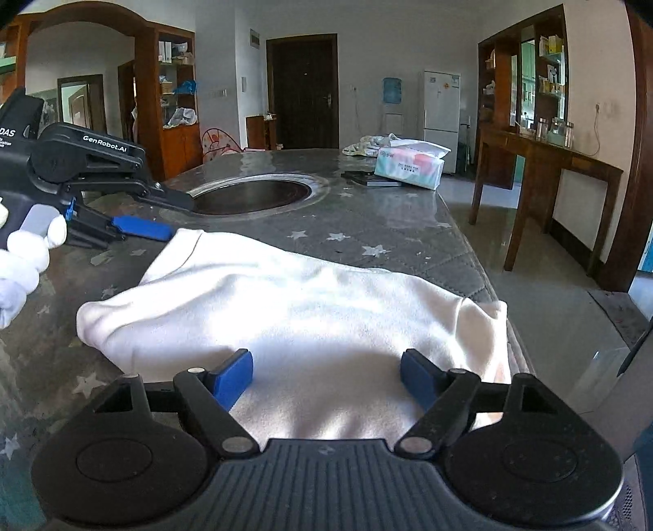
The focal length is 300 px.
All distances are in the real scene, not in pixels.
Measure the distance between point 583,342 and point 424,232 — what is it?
1321 millimetres

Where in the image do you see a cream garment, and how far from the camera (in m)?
[310, 294], 0.176 m

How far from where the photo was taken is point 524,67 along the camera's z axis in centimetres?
236.8

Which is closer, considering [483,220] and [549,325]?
[549,325]

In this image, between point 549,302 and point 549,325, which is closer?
point 549,325

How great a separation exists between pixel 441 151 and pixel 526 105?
12.242ft

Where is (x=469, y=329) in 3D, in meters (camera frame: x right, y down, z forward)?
(0.088, 0.029, 0.169)

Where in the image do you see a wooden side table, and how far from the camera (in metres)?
(550, 163), 1.192 metres

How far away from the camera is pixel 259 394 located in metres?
0.126

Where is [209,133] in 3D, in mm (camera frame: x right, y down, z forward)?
(-1483, -1908, 3352)

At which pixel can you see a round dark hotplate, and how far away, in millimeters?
(253, 196), 508 millimeters

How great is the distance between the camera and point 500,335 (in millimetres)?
162

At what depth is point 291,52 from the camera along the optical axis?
3.504 m

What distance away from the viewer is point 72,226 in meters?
0.167

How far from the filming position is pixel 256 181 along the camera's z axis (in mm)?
607

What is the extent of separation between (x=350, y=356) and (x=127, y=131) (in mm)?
4798

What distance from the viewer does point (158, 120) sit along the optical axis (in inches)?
102.98

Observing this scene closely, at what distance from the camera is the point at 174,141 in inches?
115.96

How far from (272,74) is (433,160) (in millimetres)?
4394

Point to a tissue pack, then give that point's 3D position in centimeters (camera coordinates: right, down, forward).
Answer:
[407,168], at (14.8, -20.6, 50.6)

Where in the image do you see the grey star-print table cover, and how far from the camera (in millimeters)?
(367, 229), 358 millimeters

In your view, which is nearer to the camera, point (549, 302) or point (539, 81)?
point (549, 302)
